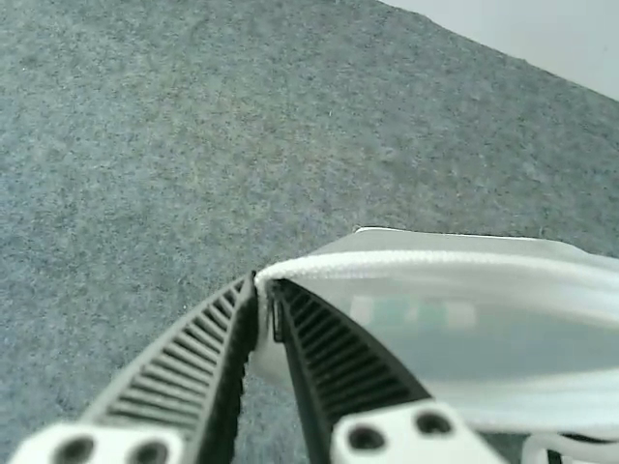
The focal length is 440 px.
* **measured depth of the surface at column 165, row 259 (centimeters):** 30.5
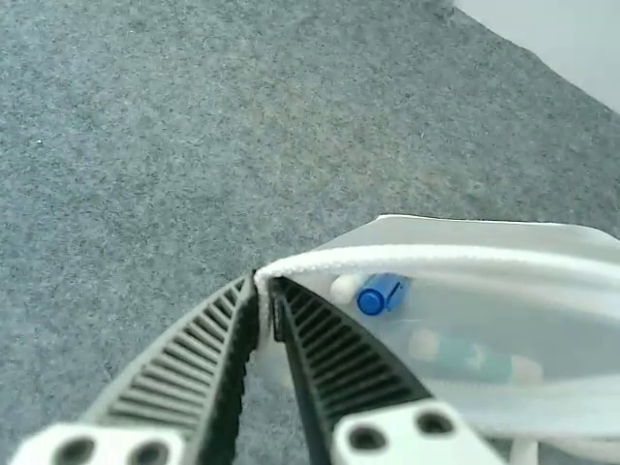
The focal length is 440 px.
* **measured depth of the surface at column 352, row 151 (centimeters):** 34.1
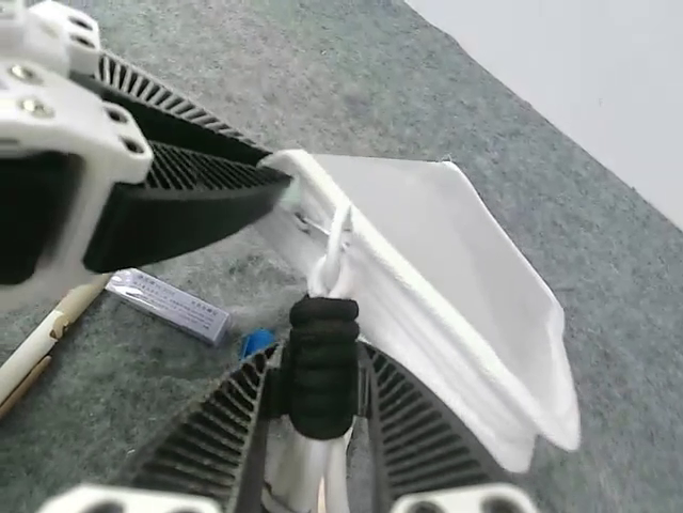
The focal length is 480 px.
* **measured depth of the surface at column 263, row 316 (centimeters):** 27.3
